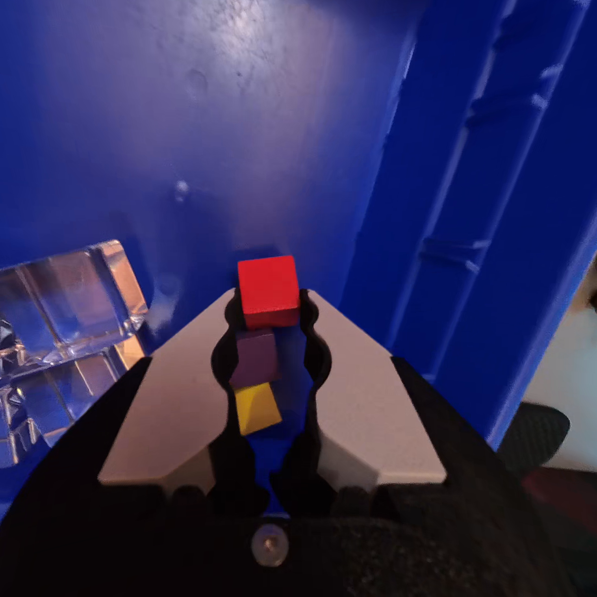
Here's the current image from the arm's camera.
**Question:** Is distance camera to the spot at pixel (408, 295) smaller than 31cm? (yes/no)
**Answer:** Yes

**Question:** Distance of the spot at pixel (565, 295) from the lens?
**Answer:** Somewhere near 8.4cm.

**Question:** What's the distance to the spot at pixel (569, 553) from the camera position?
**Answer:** The depth is 54.3cm.

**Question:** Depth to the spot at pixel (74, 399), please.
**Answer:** I'd say 12.2cm.

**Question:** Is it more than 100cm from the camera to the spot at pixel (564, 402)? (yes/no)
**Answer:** No

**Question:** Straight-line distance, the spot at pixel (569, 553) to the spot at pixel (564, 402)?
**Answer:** About 25.7cm apart.

